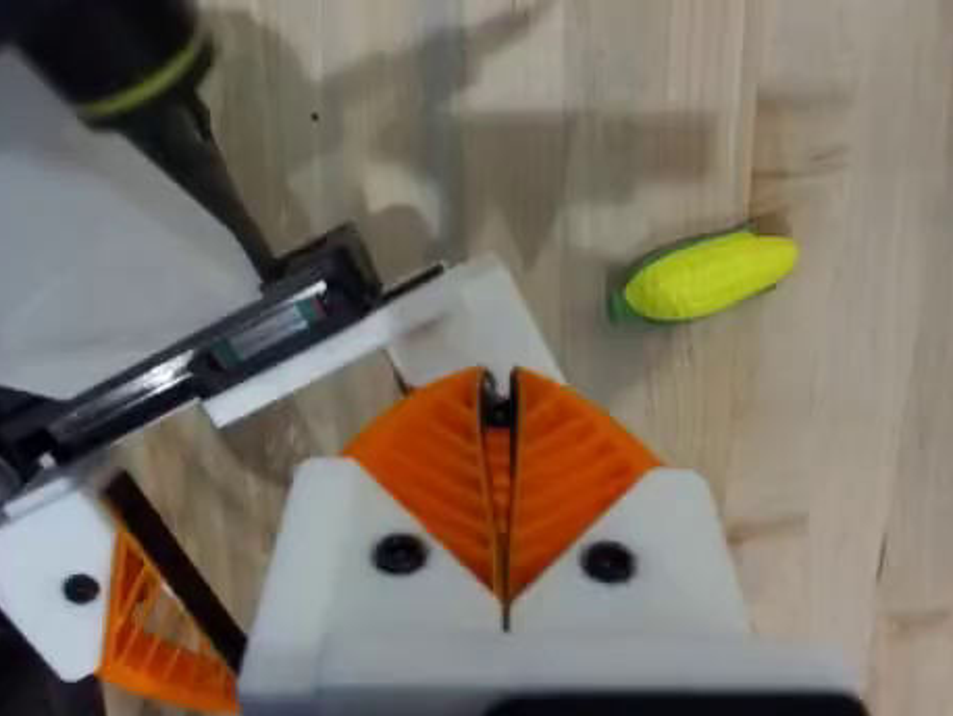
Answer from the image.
Input: To grasp the toy corn cob, what opening width is needed?
a. 2.2 centimeters
b. 3.7 centimeters
Output: b
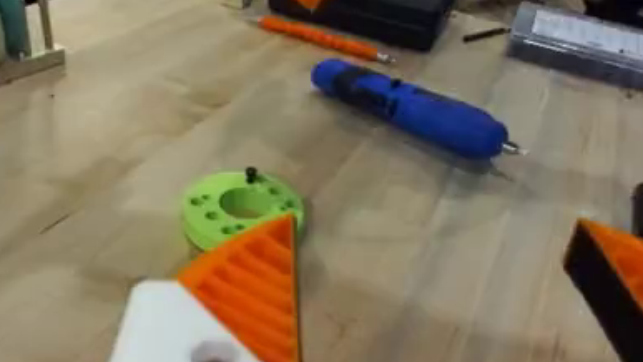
Input: To grasp the blue screwdriver, what opening width is needed?
a. 4.1 centimeters
b. 2.6 centimeters
c. 1.6 centimeters
Output: a
